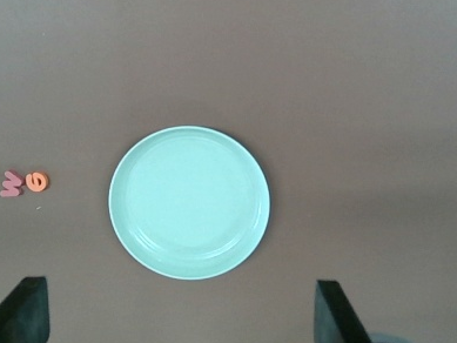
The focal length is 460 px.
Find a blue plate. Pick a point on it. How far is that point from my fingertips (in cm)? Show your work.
Where the fingertips would meet: pixel (185, 290), depth ≈ 16.4 cm
Blue plate: pixel (187, 196), depth ≈ 57.9 cm
Ahead = object depth − fingertip depth = 57.9 − 16.4 = 41.5 cm
Right of the fingertips ≈ -2.5 cm
Down from the fingertips ≈ 3.1 cm
Straight-line distance = √(ahead² + right² + down²) = √(41.5² + (-2.5)² + 3.1²) = 41.7 cm
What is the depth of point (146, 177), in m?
0.575
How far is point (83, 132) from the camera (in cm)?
57.4
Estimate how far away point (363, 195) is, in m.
0.573
